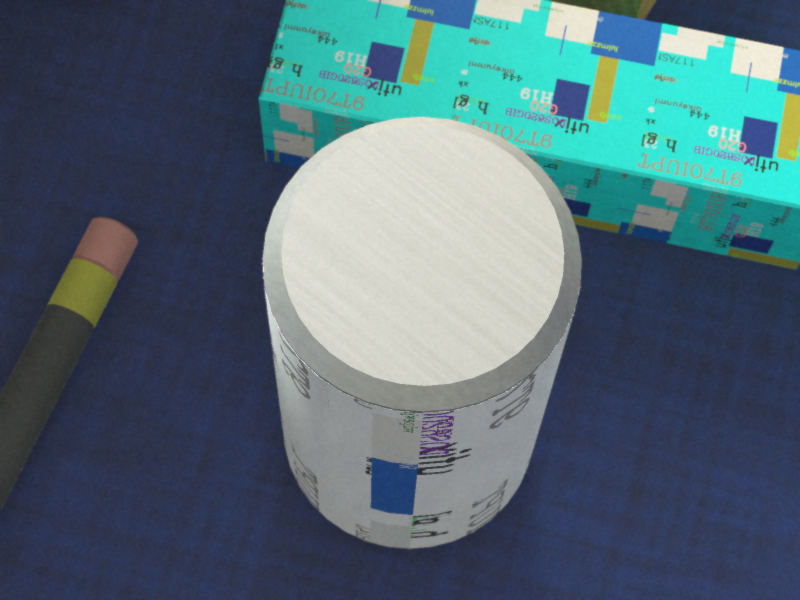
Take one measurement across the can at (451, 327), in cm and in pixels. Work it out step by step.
Actual span: about 6.5 cm
Opposite edges: (273, 351), (573, 312)
Span in the image = sqrt((573 - 273)^2 + (351 - 312)^2) = 303 px
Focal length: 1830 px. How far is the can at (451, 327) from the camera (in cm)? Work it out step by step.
Distance = focal length * actual span / span in the image = 1830 * 6.5 / 303 = 39.3 cm
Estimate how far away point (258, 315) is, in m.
0.50
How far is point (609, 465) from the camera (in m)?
0.49
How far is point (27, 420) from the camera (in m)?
0.47
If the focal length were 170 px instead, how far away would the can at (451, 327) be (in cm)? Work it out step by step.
Distance = focal length * actual span / span in the image = 170 * 6.5 / 303 = 3.6 cm
